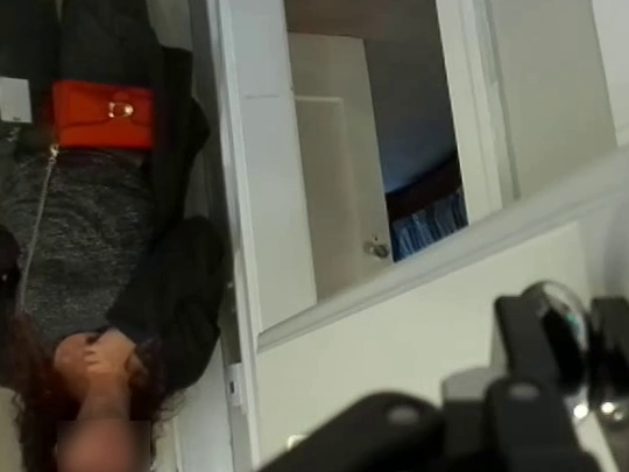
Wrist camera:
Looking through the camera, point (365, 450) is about 0.11 metres away.
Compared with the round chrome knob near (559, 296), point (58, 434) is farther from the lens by 1.51 metres.
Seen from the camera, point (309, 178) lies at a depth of 3.25 metres.
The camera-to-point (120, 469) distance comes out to 1.65 metres.
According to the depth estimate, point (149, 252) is 1.73 metres from the camera.
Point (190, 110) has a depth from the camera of 1.80 metres.
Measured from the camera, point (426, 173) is 4.86 metres away.
